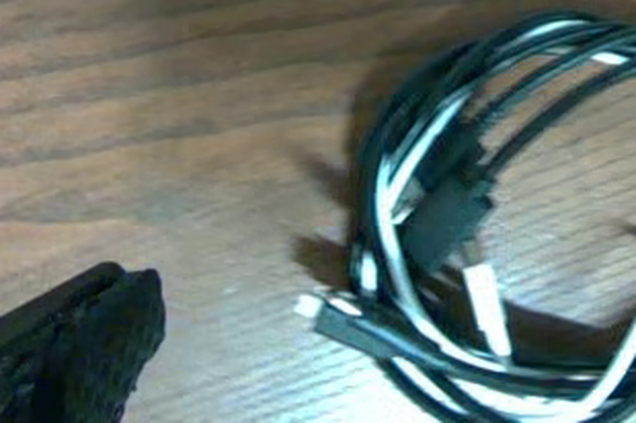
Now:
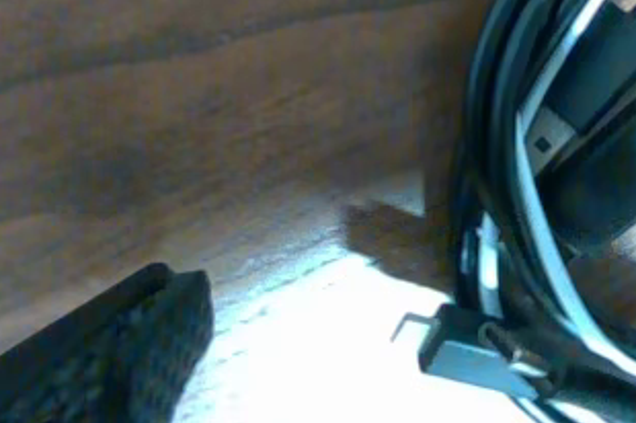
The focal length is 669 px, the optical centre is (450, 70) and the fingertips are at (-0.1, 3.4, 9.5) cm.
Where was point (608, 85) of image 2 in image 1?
[445, 164]
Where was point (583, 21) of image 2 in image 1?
[438, 126]
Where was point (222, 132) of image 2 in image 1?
[222, 180]
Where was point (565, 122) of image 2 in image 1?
[422, 186]
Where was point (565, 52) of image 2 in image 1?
[425, 144]
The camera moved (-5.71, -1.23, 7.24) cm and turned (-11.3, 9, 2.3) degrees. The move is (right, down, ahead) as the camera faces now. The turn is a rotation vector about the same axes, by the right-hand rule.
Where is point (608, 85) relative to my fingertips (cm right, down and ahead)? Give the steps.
Match in image 1: (445, 164)
Lens distortion: small
Without the rotation = (445, 164) rotated by (11.3, -9, -2.3) degrees = (340, 34)
Parallax in x = 340 − 608 = -268 px
Pixels from centre = 340 − 450 = -110 px
Depth = (focal length × move right − pixels from centre × move ahead) ÷ parallax = (669 × (-5.71) − (-110) × 7.24) ÷ (-268) = (-3819.99 − (-796.4)) ÷ (-268) = -3023.59 ÷ (-268) = 11.3 cm
Right of the camera = (x − centre x) × depth ÷ focal length = (608 − 450) × 11.3 ÷ 669 = 2.7 cm
Down from the camera = (y − centre y) × depth ÷ focal length = (85 − 70) × 11.3 ÷ 669 = 0.3 cm
From the fingertips = (right, down, depth) − fingertips = (2.7, 0.3, 11.3) − (-0.1, 3.4, 9.5) = (2.8, -3.1, 1.8) cm
Between the fingers? no
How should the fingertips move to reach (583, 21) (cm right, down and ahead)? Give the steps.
Match in image 1: (438, 126)
Lens distortion: small
Without the rotation = (438, 126) rotated by (11.3, -9, -2.3) degrees = (331, -4)
Parallax in x = 331 − 583 = -252 px
Pixels from centre = 331 − 450 = -119 px
Depth = (focal length × move right − pixels from centre × move ahead) ÷ parallax = (669 × (-5.71) − (-119) × 7.24) ÷ (-252) = (-3819.99 − (-861.56)) ÷ (-252) = -2958.43 ÷ (-252) = 11.7 cm
Right of the camera = (x − centre x) × depth ÷ focal length = (583 − 450) × 11.7 ÷ 669 = 2.3 cm
Down from the camera = (y − centre y) × depth ÷ focal length = (21 − 70) × 11.7 ÷ 669 = -0.9 cm
From the fingertips = (right, down, depth) − fingertips = (2.3, -0.9, 11.7) − (-0.1, 3.4, 9.5) = (2.4, -4.3, 2.2) cm
Between the fingers? no
